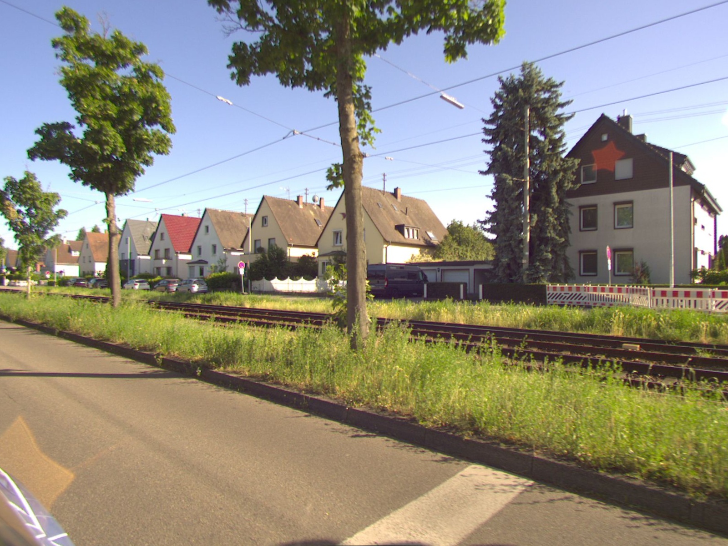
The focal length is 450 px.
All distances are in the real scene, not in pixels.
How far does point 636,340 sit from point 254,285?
3628 centimetres

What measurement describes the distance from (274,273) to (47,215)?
22.6 metres

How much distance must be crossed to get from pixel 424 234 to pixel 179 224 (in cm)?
4399

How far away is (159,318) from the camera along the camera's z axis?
12912 millimetres

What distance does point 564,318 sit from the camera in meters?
12.6

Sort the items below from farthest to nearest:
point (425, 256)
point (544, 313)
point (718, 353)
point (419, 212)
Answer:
point (419, 212) > point (425, 256) > point (544, 313) > point (718, 353)

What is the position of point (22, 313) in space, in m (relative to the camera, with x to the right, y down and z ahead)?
(-11.36, 1.32, 15.58)

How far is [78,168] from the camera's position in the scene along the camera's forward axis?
1370 cm

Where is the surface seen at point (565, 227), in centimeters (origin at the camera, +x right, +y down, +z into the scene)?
(1149, -249, 2537)

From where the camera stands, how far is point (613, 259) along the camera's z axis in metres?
26.9

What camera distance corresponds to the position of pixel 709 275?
23.6m

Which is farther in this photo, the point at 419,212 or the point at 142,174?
the point at 419,212

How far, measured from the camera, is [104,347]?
9756mm

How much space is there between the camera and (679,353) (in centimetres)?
820

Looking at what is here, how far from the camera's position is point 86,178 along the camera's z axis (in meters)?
14.1

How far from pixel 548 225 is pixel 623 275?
5.94 meters

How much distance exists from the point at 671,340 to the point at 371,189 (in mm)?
36754

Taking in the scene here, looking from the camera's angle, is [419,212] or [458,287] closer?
[458,287]

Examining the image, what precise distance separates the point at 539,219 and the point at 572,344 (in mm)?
16642

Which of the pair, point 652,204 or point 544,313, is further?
point 652,204

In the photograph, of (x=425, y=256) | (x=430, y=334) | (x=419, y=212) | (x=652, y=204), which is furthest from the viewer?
(x=419, y=212)

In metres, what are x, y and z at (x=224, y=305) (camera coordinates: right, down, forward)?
(-7.33, 1.66, 24.14)

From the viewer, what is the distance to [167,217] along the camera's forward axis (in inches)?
2820
